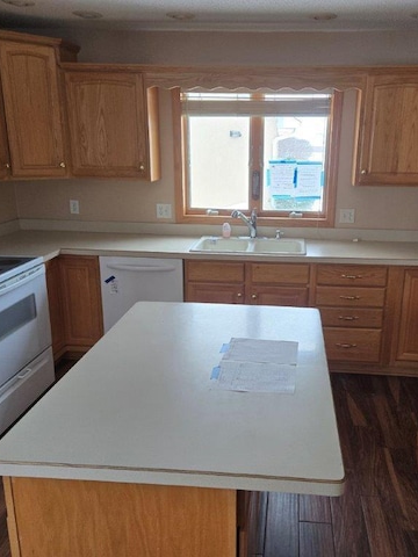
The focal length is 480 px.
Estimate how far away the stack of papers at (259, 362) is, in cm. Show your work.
Opposite edges: (212, 369), (296, 374)
True size ≈ 26.4 cm
Apparent size = sqrt((296 - 212)^2 + (374 - 369)^2) = 84 px
Distance from the camera = focal length * true size / apparent size = 480 * 26.4 / 84 = 150.9 cm
